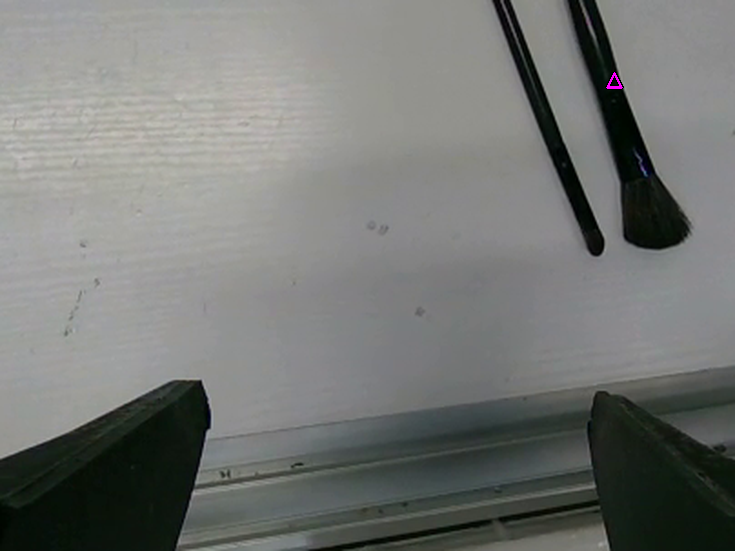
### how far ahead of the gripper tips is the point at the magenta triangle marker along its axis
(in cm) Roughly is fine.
Measured along the approach axis, the fingertips are short of the point at the magenta triangle marker by 18 centimetres.

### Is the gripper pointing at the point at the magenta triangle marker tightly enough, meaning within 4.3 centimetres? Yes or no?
no

